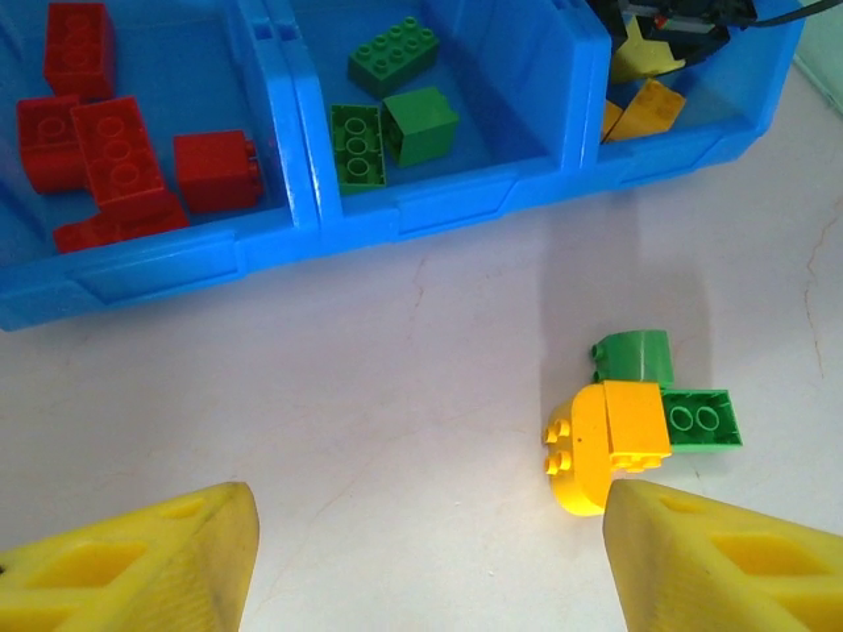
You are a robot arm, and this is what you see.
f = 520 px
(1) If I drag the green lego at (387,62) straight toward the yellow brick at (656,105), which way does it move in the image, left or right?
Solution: Right
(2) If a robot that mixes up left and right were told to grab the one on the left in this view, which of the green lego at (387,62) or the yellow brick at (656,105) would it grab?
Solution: The yellow brick
